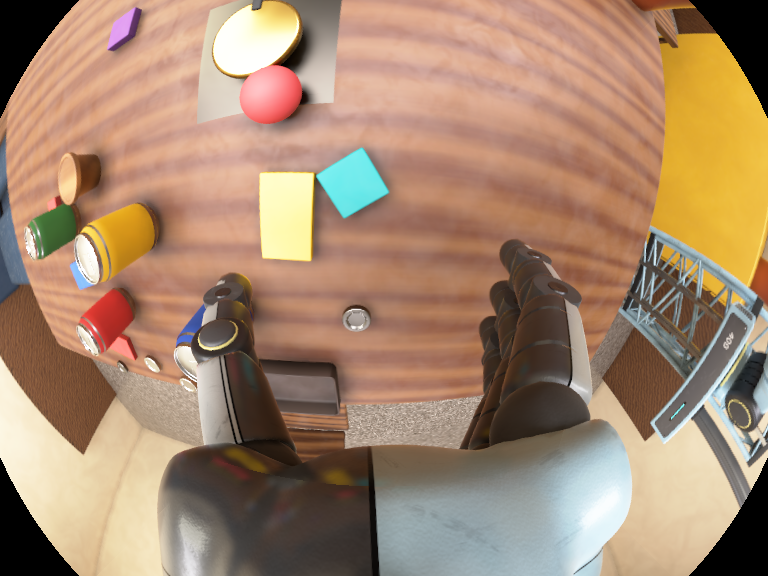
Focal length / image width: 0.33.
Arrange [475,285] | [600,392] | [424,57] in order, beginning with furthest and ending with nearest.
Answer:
1. [600,392]
2. [475,285]
3. [424,57]

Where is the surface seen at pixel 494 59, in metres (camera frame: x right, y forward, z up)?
(0.113, 0.165, 0.233)

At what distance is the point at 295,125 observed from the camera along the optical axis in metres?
0.19

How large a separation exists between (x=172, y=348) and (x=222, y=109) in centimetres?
37.5

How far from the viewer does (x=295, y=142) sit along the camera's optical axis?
20.3cm

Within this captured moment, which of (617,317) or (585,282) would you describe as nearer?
(585,282)

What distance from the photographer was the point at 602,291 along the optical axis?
0.32m

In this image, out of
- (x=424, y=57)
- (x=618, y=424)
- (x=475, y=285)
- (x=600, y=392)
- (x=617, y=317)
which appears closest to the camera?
(x=424, y=57)

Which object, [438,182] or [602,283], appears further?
[602,283]

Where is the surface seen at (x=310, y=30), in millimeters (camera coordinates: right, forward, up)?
(-70, 143, 245)

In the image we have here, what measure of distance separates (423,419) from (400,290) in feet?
6.12

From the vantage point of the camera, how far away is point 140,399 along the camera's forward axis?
1.67 metres

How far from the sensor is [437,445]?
2.11 m

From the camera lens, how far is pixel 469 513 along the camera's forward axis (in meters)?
0.02

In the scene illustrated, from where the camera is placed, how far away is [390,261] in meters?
0.27

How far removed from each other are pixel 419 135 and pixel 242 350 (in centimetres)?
22.7

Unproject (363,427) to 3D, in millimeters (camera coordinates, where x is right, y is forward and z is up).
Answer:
(-164, 1810, -1117)

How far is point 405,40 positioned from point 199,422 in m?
2.95

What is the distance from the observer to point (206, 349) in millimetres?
82

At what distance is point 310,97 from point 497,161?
197 millimetres

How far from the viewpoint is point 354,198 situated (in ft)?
0.72

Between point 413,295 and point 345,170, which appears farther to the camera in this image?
point 413,295

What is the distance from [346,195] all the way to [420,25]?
196 mm
